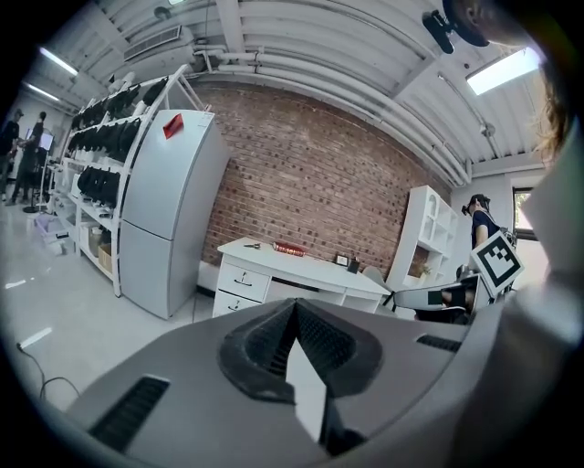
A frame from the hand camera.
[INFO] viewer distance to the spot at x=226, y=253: 0.71 m
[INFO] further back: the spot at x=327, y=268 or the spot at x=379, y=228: the spot at x=379, y=228
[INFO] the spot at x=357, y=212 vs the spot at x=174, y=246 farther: the spot at x=357, y=212
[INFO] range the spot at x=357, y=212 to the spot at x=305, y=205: 0.58 m
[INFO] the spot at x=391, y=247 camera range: 1.48 m
